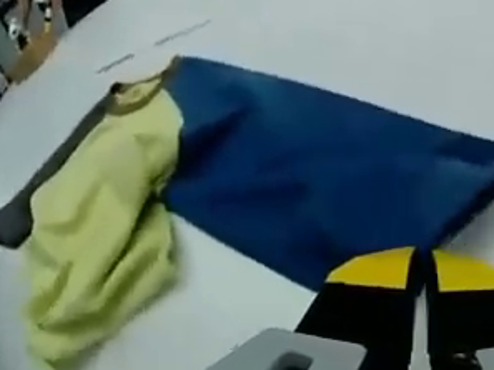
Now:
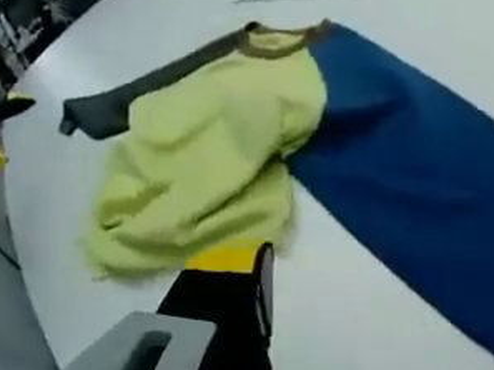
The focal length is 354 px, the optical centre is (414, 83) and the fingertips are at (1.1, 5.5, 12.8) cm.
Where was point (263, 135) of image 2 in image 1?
[133, 180]
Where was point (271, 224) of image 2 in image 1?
[160, 260]
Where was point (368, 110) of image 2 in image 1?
[218, 125]
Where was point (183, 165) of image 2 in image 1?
[83, 238]
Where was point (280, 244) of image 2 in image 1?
[174, 279]
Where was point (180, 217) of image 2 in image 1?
[85, 285]
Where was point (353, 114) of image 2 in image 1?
[205, 132]
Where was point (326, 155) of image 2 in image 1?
[191, 179]
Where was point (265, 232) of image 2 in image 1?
[158, 269]
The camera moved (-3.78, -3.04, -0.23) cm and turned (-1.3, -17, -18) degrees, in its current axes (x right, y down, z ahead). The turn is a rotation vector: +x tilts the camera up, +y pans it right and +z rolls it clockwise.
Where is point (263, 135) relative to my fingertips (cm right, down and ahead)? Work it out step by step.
Match in image 1: (133, 180)
Lens distortion: too large to triangulate
Estimated depth ≈ 24.1 cm
Right of the camera ≈ -11.1 cm
Down from the camera ≈ 3.9 cm
Offset = (right, down, depth) − fingertips = (-11.1, 3.9, 24.1) − (1.1, 5.5, 12.8) = (-12.2, -1.6, 11.3) cm
Would closing now pinch that exact spot? no
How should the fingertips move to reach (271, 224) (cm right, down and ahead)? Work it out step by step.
Match in image 1: (160, 260)
Lens distortion: too large to triangulate
Estimated depth ≈ 20.3 cm
Right of the camera ≈ -9.3 cm
Down from the camera ≈ 9.1 cm
Offset = (right, down, depth) − fingertips = (-9.3, 9.1, 20.3) − (1.1, 5.5, 12.8) = (-10.4, 3.6, 7.5) cm
Would closing now pinch that exact spot? no
